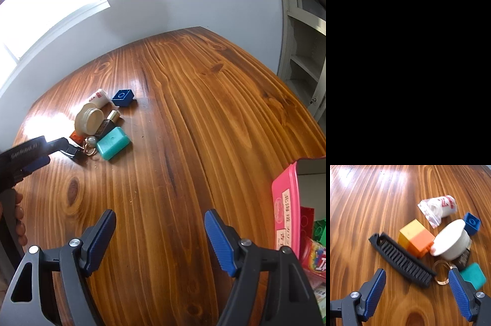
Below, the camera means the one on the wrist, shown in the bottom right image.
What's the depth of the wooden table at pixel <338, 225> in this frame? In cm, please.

17.8 centimetres

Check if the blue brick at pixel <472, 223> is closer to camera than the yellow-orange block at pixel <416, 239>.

no

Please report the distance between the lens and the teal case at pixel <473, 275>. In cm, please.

16.6 centimetres

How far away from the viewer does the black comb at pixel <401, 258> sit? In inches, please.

6.2 inches

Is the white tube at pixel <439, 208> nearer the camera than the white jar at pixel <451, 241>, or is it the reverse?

the white jar

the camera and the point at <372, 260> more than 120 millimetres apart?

yes

